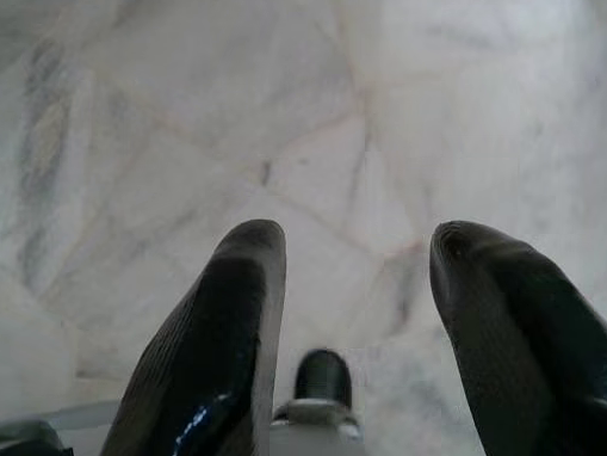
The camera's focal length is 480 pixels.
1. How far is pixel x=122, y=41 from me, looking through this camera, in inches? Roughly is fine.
approximately 31in
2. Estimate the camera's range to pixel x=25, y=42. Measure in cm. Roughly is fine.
approximately 82cm
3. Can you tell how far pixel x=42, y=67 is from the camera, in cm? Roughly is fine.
approximately 80cm
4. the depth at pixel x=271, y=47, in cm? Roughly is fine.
approximately 72cm
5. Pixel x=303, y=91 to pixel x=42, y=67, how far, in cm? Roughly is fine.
approximately 47cm
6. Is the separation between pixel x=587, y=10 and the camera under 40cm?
no
